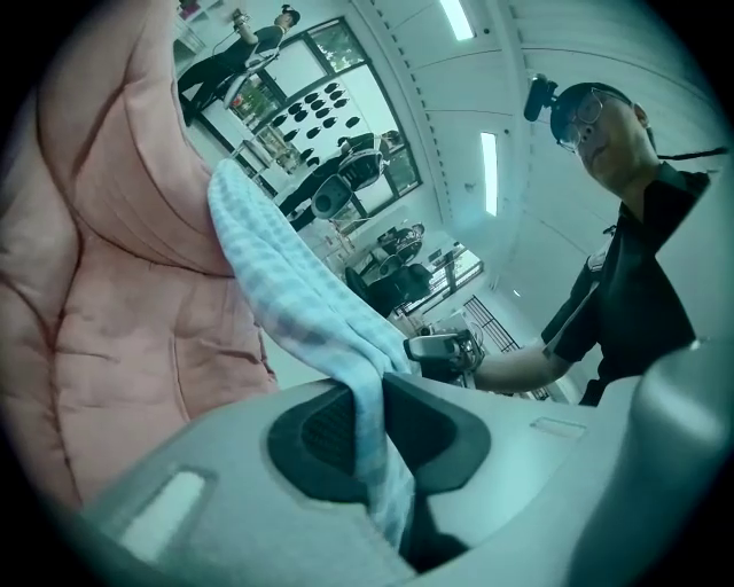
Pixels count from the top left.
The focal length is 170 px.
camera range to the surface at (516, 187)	1.69 m
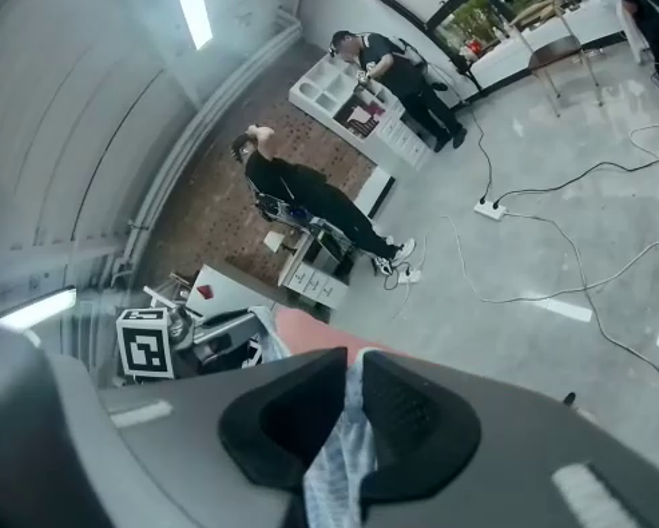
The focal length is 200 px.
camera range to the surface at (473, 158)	1.33 m
